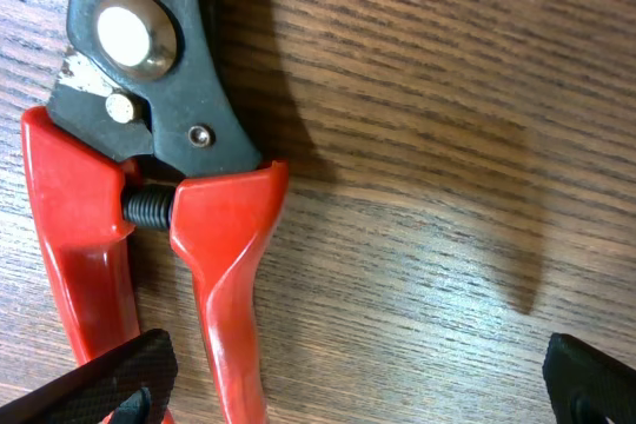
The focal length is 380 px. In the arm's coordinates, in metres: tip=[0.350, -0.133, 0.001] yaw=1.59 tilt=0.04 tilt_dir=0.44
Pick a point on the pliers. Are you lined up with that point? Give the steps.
Pliers: pixel (140, 106)
Where the gripper would land: (359, 314)
Error right in the picture ≈ -0.041 m
Error up in the picture ≈ 0.060 m
Picture right, in the arm's axes = (cos(yaw), sin(yaw)) = (cos(1.59), sin(1.59)) = (-0.019, 1.000)
Picture up, in the arm's axes = (-sin(yaw), cos(yaw)) = (-1.000, -0.019)
Move = error right × picture right + error up × picture up = -0.041 × (-0.019, 1.000) + 0.060 × (-1.000, -0.019) = (-0.059, -0.042) m
Target = tip + move = (0.350, -0.133) + (-0.059, -0.042) = (0.291, -0.175) m
Distance to move = √((-0.059)² + (-0.042)²) = 0.072 m
Lined up (within 0.02 m)? 0.072 ≥ 0.02, so no
